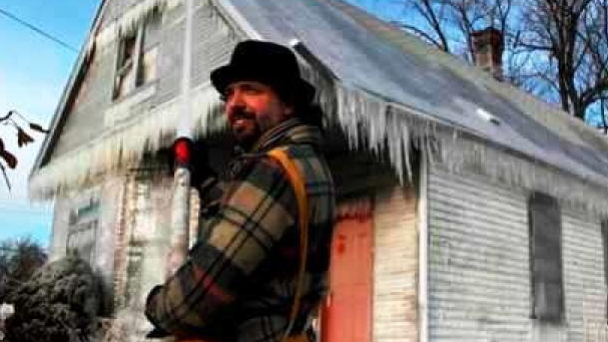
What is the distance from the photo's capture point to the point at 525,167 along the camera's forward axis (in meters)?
10.1

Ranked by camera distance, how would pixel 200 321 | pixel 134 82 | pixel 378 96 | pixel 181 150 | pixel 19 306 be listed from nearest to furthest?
1. pixel 200 321
2. pixel 181 150
3. pixel 378 96
4. pixel 19 306
5. pixel 134 82

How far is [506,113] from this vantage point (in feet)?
42.7

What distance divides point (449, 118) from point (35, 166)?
331 inches

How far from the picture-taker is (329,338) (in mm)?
9888

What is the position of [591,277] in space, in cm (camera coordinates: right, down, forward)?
(420, 156, 1157)

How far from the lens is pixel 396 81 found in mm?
9876

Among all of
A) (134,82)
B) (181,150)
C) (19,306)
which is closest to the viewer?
(181,150)

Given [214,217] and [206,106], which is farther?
[206,106]

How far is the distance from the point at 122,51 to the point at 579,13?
1870 centimetres

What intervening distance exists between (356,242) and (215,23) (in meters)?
3.30

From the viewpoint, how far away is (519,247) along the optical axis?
1030cm

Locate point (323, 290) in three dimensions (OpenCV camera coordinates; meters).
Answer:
(0.06, 0.34, 2.34)

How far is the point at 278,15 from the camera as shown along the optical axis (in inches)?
404

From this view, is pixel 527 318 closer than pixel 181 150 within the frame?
No

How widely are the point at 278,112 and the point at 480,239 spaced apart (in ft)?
25.2

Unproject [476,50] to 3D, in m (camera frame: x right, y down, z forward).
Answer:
(4.37, -3.05, 20.08)

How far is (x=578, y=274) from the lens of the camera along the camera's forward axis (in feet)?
37.1

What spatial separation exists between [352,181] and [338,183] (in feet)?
0.88

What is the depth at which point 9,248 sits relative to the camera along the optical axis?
4953 centimetres

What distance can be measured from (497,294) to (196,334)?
8236mm

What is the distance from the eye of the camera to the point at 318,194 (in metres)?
2.16

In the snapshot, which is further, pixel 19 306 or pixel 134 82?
pixel 134 82
